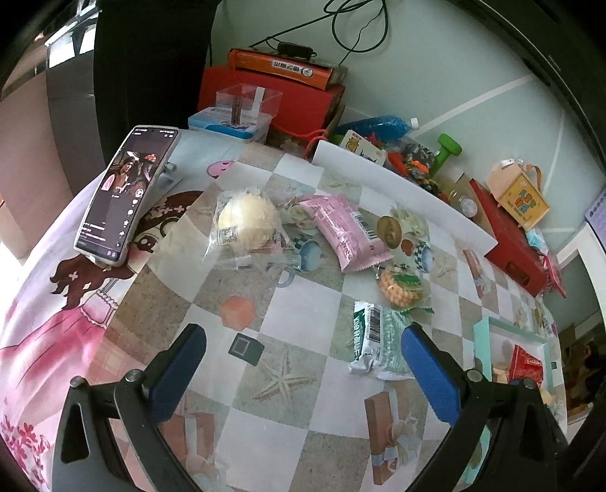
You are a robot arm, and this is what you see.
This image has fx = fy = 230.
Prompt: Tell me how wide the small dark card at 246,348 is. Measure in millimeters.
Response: 26 millimeters

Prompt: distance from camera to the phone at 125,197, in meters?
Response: 0.178 meters

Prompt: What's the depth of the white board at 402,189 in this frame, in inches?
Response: 13.8 inches

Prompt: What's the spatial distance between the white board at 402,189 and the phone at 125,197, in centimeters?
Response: 38.9 centimeters

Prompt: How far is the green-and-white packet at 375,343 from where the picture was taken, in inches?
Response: 7.0 inches

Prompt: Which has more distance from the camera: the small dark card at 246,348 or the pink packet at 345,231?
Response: the pink packet

